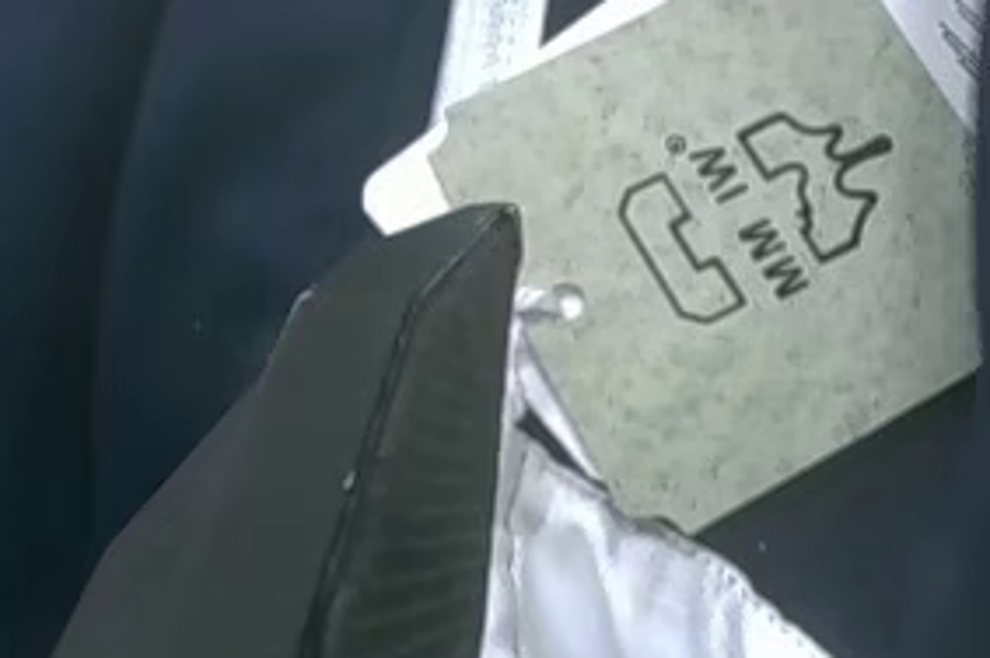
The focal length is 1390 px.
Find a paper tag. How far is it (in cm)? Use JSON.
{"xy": [718, 222], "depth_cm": 17.3}
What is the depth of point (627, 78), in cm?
18.1
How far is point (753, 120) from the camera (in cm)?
17.8
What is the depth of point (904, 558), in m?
0.160
